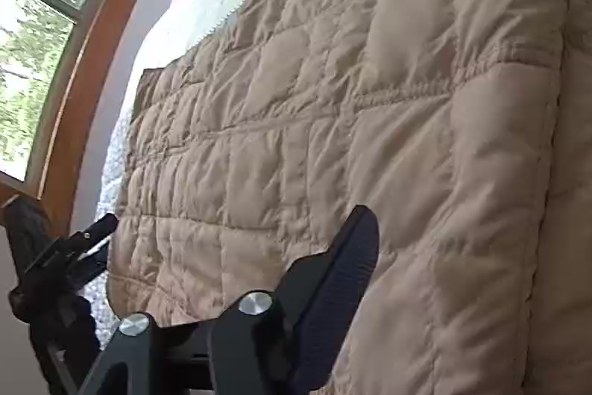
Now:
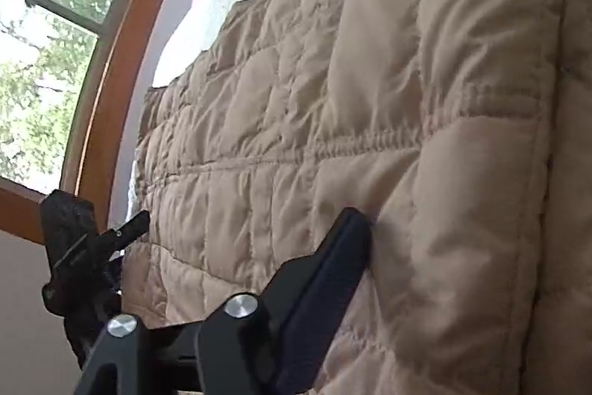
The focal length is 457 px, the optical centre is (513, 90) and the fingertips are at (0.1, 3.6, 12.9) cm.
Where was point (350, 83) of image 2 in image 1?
[390, 49]
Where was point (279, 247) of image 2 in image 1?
[312, 189]
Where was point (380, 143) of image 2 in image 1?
[415, 93]
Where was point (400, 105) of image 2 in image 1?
[435, 63]
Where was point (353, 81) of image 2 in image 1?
[394, 48]
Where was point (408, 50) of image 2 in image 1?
[445, 22]
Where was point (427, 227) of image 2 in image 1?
[473, 138]
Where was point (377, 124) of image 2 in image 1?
[413, 79]
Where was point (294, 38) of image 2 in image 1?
[325, 19]
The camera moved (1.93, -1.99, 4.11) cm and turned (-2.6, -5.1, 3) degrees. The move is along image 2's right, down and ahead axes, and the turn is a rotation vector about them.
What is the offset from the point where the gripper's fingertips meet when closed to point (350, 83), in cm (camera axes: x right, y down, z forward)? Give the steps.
Match in image 1: (390, 49)
Lens distortion: small
Corrected for the turn = (390, 49) rotated by (2.6, 5.1, -3) degrees = (430, 34)
Parallax in x = 430 - 350 = 80 px
Pixels from centre = 430 - 513 = -83 px
Depth = (focal length · move right - pixels from centre · move ahead) / parallax = (457 · 1.93 - (-83) · 4.11) / 80 = (882.01 - (-341.13)) / 80 = 1223.14 / 80 = 15.3 cm
Right of the camera ≈ -5.7 cm
Down from the camera ≈ -0.2 cm
From the fingertips = (right, down, depth) - fingertips = (-5.7, -0.2, 15.3) - (0.1, 3.6, 12.9) = (-5.8, -3.8, 2.4) cm
Between the fingers? no
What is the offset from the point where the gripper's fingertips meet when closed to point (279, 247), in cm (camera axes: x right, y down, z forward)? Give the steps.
Match in image 1: (312, 189)
Lens distortion: too large to triangulate
Depth by eye ≈ 14.7 cm
Right of the camera ≈ -8.8 cm
Down from the camera ≈ 5.9 cm
From the fingertips = (right, down, depth) - fingertips = (-8.8, 5.9, 14.7) - (0.1, 3.6, 12.9) = (-8.9, 2.3, 1.8) cm
Between the fingers? no
